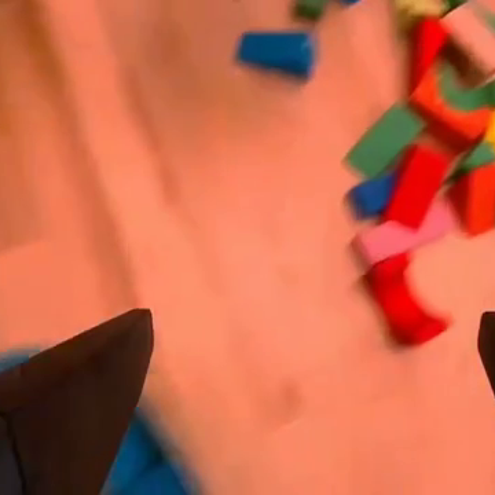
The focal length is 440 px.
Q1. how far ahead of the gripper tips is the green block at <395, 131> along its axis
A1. approximately 261 millimetres

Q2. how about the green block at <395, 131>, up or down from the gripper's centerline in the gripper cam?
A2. up

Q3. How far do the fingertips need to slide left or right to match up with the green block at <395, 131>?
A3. right by 84 millimetres

